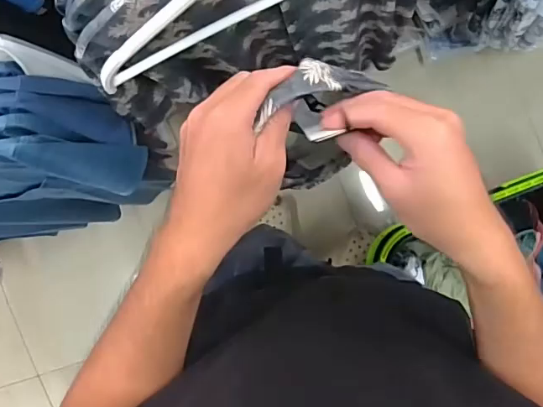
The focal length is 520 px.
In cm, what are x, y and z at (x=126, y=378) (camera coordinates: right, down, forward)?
(-10.5, 12.8, 35.0)

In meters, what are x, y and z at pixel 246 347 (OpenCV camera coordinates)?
(-0.017, 0.104, 0.361)

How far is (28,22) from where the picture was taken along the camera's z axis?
564 mm

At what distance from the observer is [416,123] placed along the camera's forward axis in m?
0.312

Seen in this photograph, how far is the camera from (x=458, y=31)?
4.287ft

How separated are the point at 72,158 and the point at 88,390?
1.034 ft

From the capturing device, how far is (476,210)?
1.040ft

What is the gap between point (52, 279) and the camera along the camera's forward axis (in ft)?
5.286

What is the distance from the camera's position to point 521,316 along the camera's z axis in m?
0.333

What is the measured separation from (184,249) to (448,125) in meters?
0.193

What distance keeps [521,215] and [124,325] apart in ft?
3.635

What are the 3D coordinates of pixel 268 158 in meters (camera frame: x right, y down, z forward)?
(-0.002, -0.029, 0.338)

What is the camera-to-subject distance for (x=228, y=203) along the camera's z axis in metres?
0.337

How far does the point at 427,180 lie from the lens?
31.4cm

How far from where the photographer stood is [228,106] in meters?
0.334
